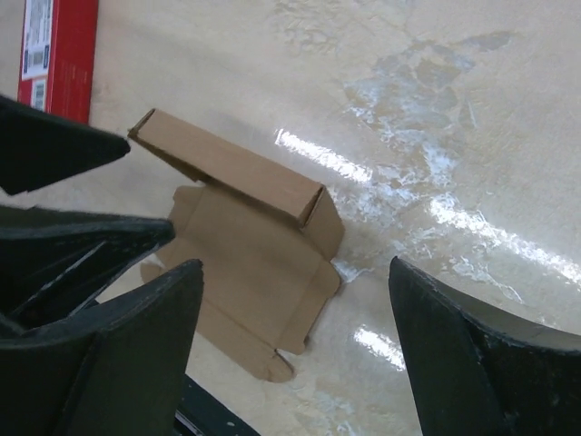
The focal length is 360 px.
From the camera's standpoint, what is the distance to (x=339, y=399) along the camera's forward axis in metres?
0.252

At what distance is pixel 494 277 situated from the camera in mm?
226

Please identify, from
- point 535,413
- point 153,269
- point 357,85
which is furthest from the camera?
point 153,269

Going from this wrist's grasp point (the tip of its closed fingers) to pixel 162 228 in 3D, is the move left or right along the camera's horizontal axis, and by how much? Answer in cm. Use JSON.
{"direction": "left", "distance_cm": 6.8}

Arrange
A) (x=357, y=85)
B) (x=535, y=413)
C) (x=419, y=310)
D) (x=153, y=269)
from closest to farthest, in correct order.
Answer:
(x=535, y=413) → (x=419, y=310) → (x=357, y=85) → (x=153, y=269)

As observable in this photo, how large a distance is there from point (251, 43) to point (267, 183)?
7.08 inches

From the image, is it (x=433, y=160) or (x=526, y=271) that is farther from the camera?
(x=433, y=160)

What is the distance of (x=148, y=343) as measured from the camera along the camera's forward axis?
0.097 metres

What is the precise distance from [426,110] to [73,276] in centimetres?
23.8

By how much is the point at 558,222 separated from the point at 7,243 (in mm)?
286

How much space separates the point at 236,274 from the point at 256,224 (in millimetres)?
43

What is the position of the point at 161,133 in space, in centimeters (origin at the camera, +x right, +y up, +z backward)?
(-8.4, 5.5, -21.9)

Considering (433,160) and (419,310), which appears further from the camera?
(433,160)

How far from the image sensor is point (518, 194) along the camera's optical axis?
226mm

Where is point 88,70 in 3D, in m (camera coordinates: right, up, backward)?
(-0.215, 0.157, -0.363)

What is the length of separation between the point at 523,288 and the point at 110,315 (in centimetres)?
23.0

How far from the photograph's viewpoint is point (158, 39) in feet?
1.125

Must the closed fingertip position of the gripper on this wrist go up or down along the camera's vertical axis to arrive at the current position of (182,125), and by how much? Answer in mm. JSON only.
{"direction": "up", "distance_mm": 78}

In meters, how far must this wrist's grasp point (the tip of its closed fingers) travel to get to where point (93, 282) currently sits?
0.102

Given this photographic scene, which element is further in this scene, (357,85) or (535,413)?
(357,85)

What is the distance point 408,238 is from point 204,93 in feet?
0.708

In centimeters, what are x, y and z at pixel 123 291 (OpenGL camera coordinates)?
(-16.0, -6.2, -32.7)

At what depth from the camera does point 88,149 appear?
0.731 feet

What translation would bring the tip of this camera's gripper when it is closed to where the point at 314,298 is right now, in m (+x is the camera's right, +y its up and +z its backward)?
(0.014, -0.037, -0.114)

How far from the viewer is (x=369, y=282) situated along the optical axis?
0.829 feet

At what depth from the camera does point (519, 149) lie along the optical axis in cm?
22.9

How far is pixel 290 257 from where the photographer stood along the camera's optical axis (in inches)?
10.78
